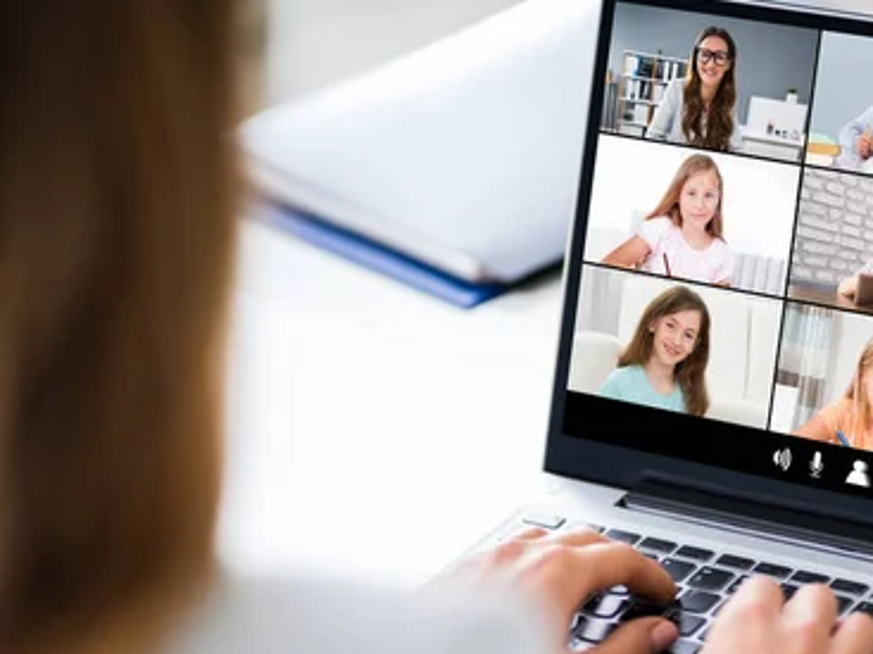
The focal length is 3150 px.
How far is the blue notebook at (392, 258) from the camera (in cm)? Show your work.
Endpoints: (253, 209), (493, 299)
True span ≈ 14.9 cm
Span in pixels = sqrt((493 - 253)^2 + (299 - 209)^2) = 256 px
Distance from the camera = focal length * true span / span in pixels = 3150 * 14.9 / 256 = 183.3 cm
